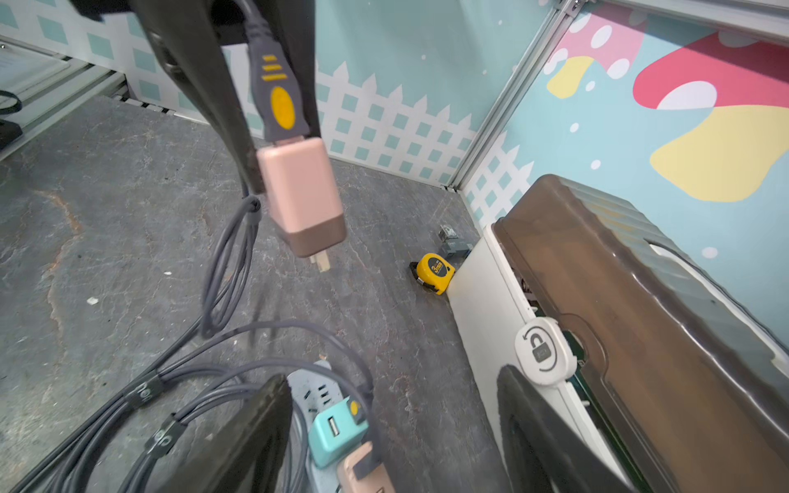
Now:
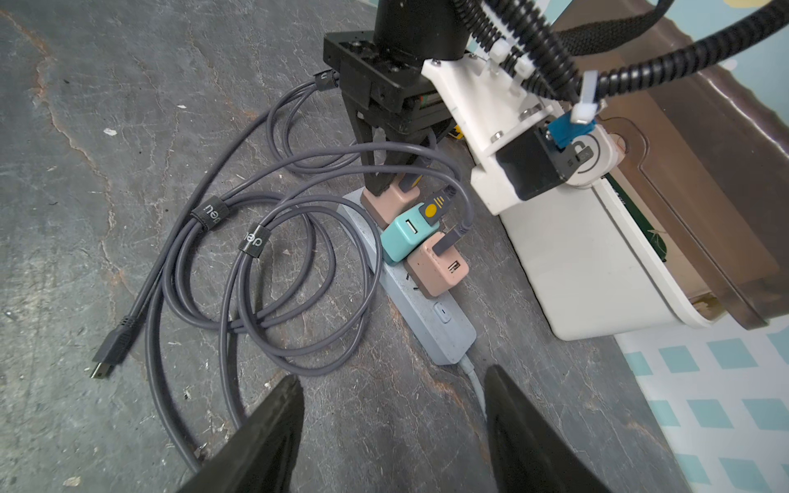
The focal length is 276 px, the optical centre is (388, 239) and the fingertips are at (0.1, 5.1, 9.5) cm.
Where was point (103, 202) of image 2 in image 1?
[49, 375]
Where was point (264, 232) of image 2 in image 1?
[177, 428]
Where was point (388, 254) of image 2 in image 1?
[313, 455]
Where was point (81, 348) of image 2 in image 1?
out of view
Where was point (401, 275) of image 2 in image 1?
[331, 486]
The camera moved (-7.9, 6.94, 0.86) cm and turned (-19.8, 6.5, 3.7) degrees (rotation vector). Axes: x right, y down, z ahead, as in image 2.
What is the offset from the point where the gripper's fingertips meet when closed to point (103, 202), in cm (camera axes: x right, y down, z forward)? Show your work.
Same point in image 1: (49, 375)
Lens distortion: small, but non-square pixels can throw off triangulation
Depth by eye ~ 20.3 cm
Right of the camera ~ -21.0 cm
Down from the camera ~ -2.5 cm
Offset = (right, down, depth) - fingertips = (-21.0, -2.5, 20.3) - (0.1, 5.1, 9.5) = (-21.1, -7.6, 10.8) cm
Between the fingers? no
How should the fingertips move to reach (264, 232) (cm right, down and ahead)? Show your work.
Same point in image 1: (177, 428)
Lens distortion: small, but non-square pixels can throw off triangulation
Depth by eye ~ 20.3 cm
Right of the camera = (x - centre x) * depth / focal length = (264 - 388) * 20.3 / 276 = -9.1 cm
Down from the camera = (y - centre y) * depth / focal length = (232 - 239) * 20.3 / 276 = -0.5 cm
Offset = (right, down, depth) - fingertips = (-9.1, -0.5, 20.3) - (0.1, 5.1, 9.5) = (-9.2, -5.6, 10.8) cm
Between the fingers? no
